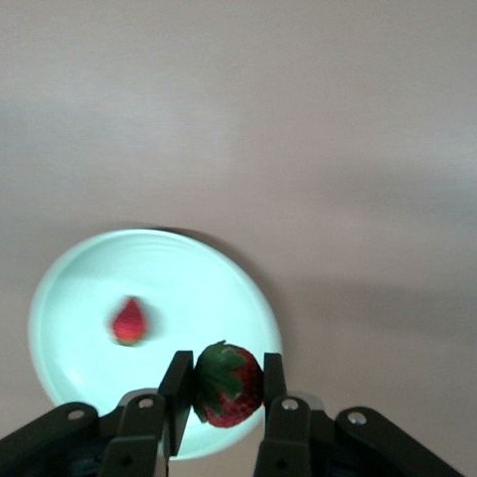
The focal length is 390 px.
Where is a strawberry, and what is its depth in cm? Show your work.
Location: (230, 386)
Opposite edges: (228, 344), (228, 427)
Apparent span = 427 - 344 = 83 px
Real span ≈ 3.1 cm
Distance = focal length * real span / apparent span = 390 * 3.1 / 83 = 14.6 cm
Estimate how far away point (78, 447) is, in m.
0.10
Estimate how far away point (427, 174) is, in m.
0.28
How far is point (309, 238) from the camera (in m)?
0.30
